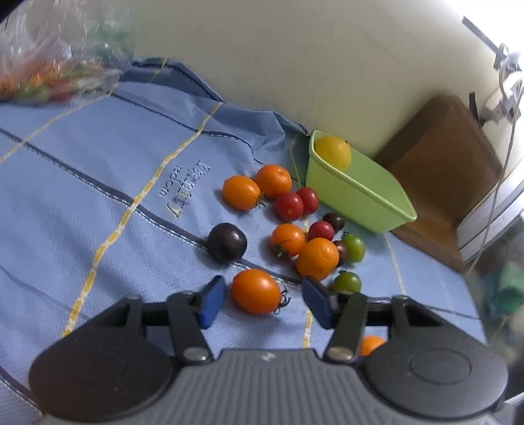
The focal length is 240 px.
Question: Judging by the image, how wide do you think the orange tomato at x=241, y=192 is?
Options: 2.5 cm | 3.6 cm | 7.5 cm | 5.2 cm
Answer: 3.6 cm

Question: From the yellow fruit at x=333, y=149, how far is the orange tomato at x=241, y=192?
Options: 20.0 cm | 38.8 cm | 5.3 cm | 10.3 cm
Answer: 20.0 cm

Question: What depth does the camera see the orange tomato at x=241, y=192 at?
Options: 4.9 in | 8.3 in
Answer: 8.3 in

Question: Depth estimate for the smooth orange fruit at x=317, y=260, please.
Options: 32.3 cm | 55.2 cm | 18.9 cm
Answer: 18.9 cm

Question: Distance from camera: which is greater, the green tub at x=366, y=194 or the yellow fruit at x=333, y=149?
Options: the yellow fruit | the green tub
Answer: the yellow fruit

